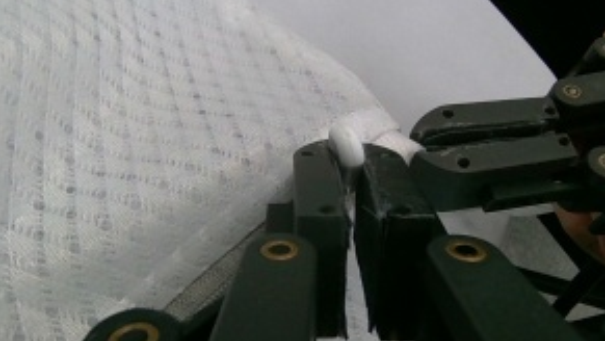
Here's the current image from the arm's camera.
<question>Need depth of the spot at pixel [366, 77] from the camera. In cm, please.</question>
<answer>22.8cm or so.</answer>
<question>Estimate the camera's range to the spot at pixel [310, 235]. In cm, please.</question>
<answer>I'd say 8.1cm.</answer>
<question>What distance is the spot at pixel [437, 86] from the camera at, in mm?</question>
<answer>Estimated at 263mm.</answer>
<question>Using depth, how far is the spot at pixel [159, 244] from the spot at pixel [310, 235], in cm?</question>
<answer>They're about 5.6cm apart.</answer>
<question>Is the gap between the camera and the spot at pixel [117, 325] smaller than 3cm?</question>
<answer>No</answer>
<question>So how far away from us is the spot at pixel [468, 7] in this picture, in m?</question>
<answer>It's 0.350m away.</answer>
